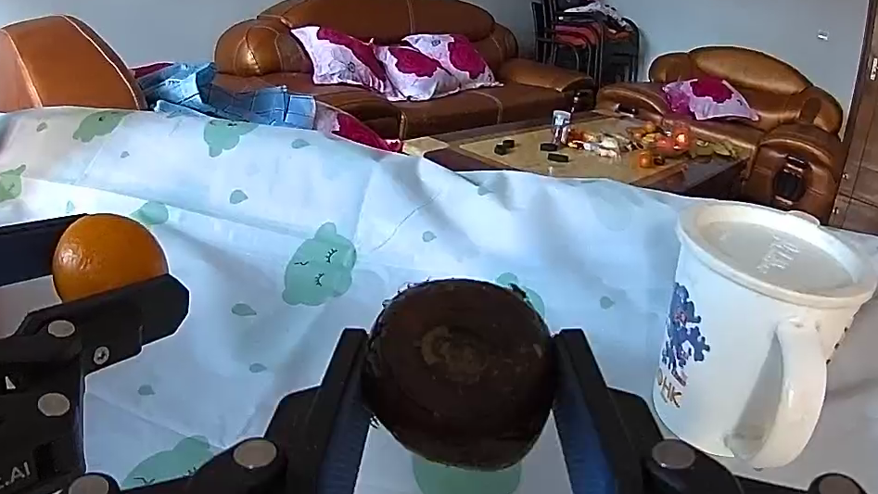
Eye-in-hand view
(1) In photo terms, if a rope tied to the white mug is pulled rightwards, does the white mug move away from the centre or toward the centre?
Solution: Away from the centre.
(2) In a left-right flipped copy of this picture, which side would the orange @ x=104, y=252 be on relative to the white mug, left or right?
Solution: Right.
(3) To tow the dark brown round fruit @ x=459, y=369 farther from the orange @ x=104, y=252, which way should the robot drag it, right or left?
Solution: Right.
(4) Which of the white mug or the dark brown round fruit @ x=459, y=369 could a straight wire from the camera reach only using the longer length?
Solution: The white mug.
